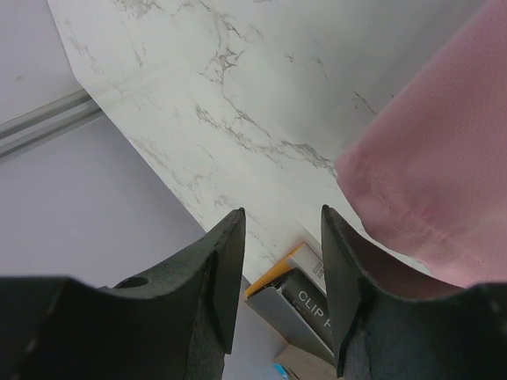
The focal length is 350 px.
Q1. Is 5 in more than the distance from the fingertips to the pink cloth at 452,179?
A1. Yes.

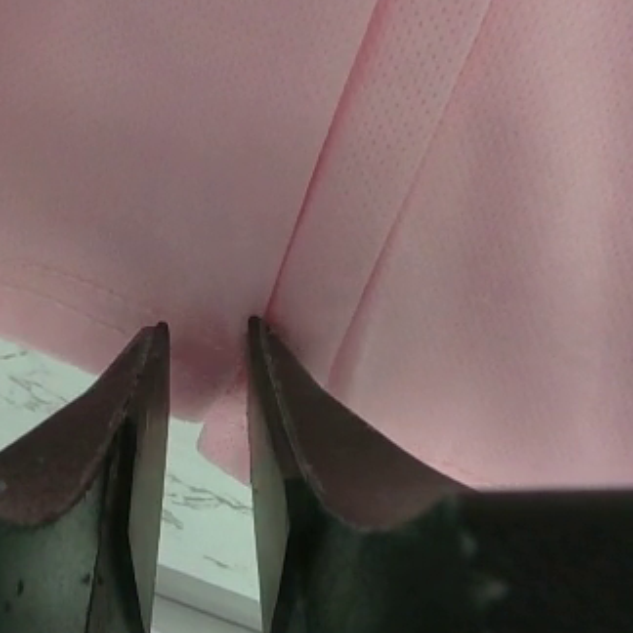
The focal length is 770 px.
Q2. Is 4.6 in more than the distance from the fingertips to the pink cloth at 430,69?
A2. Yes.

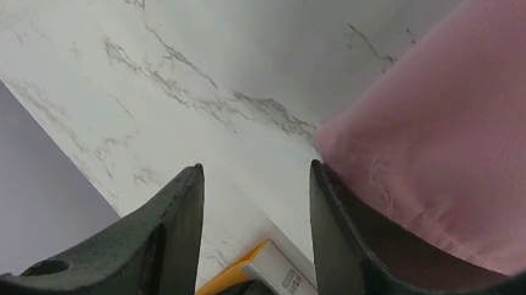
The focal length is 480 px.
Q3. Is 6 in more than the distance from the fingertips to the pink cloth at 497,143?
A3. Yes.

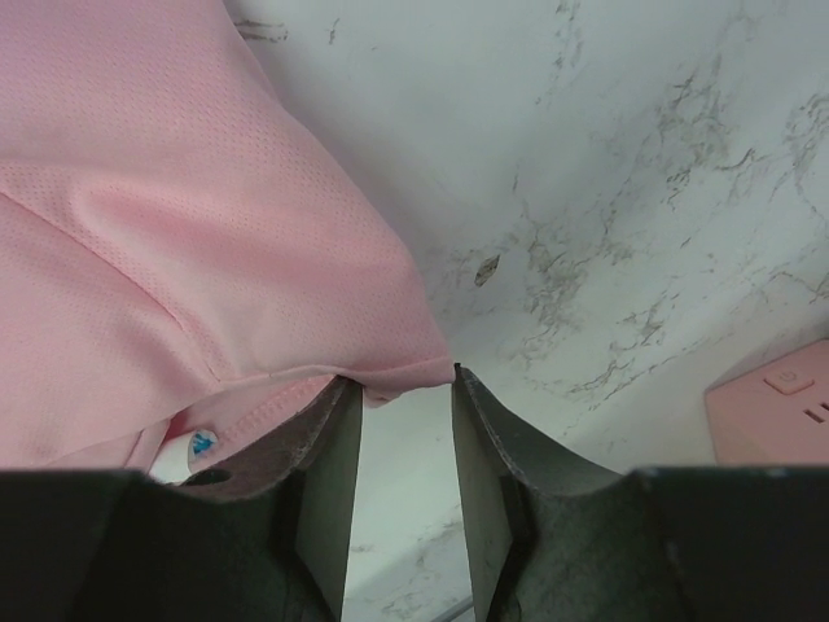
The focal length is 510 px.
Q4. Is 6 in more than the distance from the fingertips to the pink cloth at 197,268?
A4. Yes.

